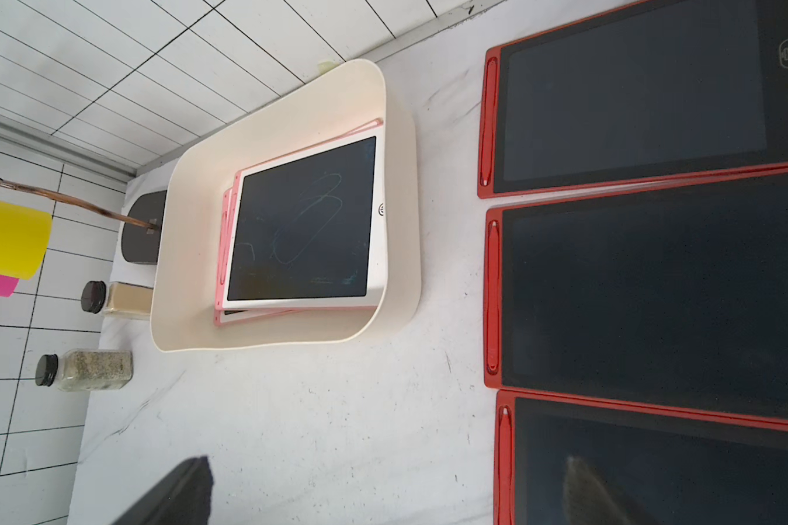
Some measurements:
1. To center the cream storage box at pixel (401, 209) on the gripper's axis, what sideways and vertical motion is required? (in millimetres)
10 mm right, 34 mm down
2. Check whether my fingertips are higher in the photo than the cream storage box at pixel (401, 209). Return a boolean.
false
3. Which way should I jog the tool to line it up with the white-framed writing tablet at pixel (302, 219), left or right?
left
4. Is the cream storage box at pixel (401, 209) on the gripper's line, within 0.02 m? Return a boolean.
false
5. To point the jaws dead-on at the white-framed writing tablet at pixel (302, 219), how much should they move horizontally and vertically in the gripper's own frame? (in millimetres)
104 mm left, 86 mm down
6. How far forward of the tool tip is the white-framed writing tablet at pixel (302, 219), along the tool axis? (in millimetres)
around 376 mm
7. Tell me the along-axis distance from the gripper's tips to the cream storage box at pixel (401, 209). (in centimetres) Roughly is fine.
around 27 cm
